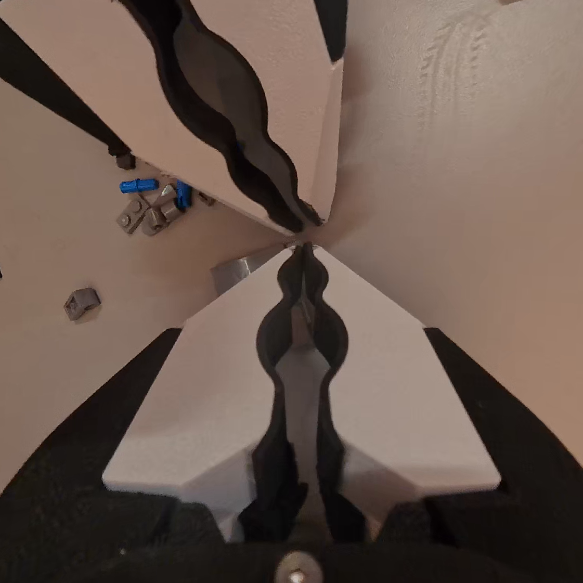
### Estimate the distance that separates the point at (339, 171) and the point at (98, 340). In centimetres, please.
Estimated: 13.0 centimeters.

### hey which is further back, the point at (339, 171) or the point at (245, 290)
The point at (339, 171) is more distant.

### Tell me how far it is between the point at (245, 290) and the point at (513, 543). In centimetres, please.
Estimated: 7.5 centimeters.

